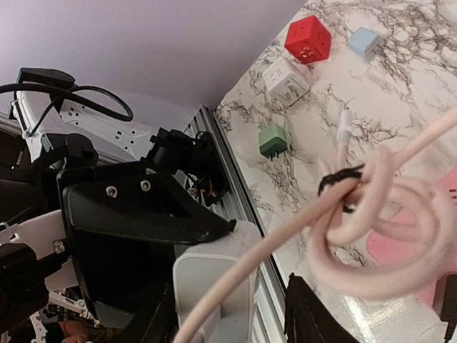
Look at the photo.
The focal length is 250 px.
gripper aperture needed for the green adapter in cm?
4.7 centimeters
